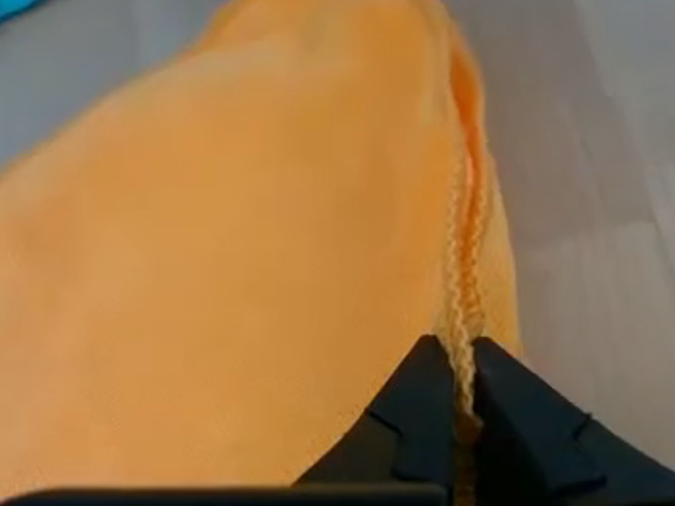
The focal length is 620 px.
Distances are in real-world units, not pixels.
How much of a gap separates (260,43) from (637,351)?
140 millimetres

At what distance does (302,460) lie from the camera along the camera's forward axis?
0.161 meters

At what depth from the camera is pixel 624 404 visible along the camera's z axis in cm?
13.5

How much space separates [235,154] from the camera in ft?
0.621

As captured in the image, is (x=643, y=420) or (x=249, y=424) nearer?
(x=643, y=420)

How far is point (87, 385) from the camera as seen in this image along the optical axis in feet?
0.623

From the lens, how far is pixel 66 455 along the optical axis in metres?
0.187

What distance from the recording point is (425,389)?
0.268 ft

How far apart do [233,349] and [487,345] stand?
0.095m

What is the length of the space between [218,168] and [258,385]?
66 mm

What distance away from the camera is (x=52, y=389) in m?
0.194

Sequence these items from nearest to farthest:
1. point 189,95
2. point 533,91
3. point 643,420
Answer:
point 643,420 < point 533,91 < point 189,95

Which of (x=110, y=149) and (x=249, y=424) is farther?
(x=110, y=149)

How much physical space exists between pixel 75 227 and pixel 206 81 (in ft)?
0.202

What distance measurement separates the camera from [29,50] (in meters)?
0.244

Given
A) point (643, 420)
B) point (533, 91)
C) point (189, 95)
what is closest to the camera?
point (643, 420)

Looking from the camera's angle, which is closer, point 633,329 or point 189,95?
point 633,329

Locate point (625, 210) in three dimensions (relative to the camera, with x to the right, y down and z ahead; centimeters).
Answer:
(7.2, -1.1, 14.8)

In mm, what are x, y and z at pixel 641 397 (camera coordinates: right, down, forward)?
(69, 33, 134)

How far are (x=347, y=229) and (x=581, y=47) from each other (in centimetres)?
8.2

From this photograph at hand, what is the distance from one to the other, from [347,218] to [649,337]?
3.27 inches

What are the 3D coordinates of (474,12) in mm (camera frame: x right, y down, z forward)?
(41, -71, 182)

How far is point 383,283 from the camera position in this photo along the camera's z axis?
0.539 feet
